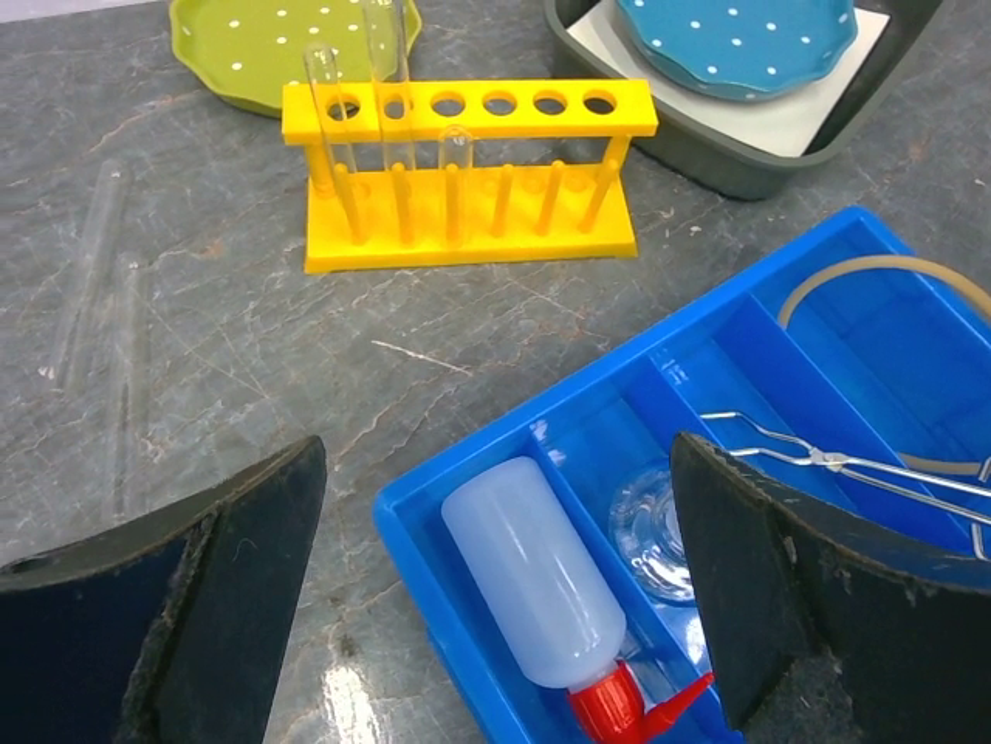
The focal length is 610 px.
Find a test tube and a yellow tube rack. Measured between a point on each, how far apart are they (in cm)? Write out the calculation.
Test tube: at (456, 158), depth ≈ 35.2 cm
Yellow tube rack: at (521, 213), depth ≈ 43.6 cm
Difference across the image ≈ 4.1 cm
Depth difference = 43.6 - 35.2 = 8.4 cm
Straight-line distance = √(difference across the image² + depth difference²) = √(4.1² + 8.4²) = 9.3 cm
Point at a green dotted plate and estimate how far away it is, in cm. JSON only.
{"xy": [242, 47], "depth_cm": 48.4}
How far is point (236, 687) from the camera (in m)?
0.099
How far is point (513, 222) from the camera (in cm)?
43.3
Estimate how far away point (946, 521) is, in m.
0.320
